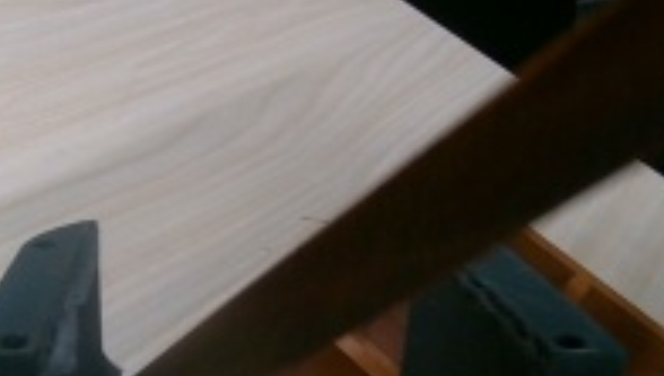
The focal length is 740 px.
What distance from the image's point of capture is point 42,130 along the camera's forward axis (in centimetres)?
33.0

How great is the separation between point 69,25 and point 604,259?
1.097 feet

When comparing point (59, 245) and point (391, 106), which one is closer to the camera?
point (59, 245)

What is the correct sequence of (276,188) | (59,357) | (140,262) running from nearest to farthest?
(59,357), (140,262), (276,188)

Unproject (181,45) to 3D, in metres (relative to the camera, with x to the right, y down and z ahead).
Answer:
(-0.091, -0.085, 0.436)

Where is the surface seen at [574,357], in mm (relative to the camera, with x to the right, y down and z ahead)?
(22, 16, 74)

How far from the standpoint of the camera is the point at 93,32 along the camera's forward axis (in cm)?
40.6

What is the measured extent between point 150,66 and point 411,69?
0.204 meters

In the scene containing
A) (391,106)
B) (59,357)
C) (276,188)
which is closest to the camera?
(59,357)

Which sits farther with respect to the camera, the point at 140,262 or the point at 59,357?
the point at 140,262

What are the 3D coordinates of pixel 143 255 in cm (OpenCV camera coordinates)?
(-7.9, 2.8, 30.1)

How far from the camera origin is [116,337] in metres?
0.266

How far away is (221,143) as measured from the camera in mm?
382

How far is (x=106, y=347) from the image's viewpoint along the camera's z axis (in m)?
0.260

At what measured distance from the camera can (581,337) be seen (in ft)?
0.252

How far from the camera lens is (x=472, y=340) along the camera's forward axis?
0.084 metres

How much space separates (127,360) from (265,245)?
0.098 metres

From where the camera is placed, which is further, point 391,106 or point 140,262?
point 391,106

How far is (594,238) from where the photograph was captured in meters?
0.472

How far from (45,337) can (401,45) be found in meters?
0.511

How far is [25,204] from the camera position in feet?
0.959

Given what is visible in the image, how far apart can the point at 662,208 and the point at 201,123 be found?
1.069 feet

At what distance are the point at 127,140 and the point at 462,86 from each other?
0.279 meters
